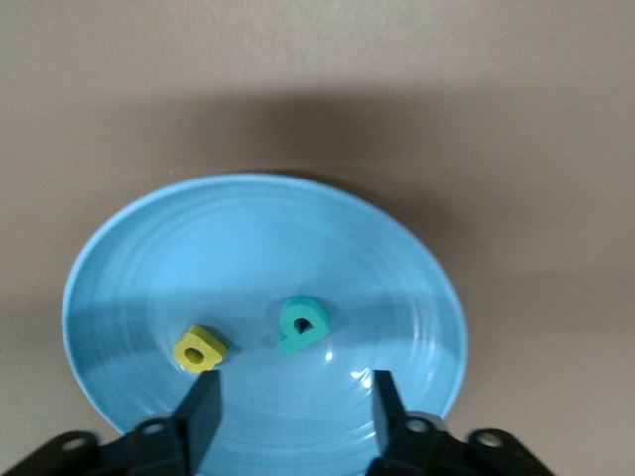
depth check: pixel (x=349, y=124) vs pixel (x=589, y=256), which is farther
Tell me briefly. Pixel (x=589, y=256), I'd say.
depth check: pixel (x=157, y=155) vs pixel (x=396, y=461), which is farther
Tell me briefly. Pixel (x=157, y=155), I'd say.
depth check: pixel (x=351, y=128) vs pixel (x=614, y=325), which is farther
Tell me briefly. Pixel (x=614, y=325), I'd say.
